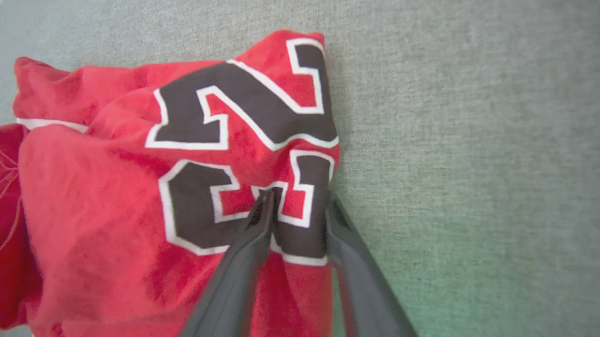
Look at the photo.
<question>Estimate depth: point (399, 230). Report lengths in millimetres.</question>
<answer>~90 millimetres</answer>
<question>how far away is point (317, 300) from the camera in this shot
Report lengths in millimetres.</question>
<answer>~86 millimetres</answer>
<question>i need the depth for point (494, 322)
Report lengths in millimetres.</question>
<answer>~80 millimetres</answer>
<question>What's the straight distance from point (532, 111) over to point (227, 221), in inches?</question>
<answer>~4.7 inches</answer>
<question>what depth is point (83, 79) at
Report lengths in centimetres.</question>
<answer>~13.0 centimetres</answer>
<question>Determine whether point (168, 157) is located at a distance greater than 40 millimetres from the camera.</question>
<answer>Yes</answer>
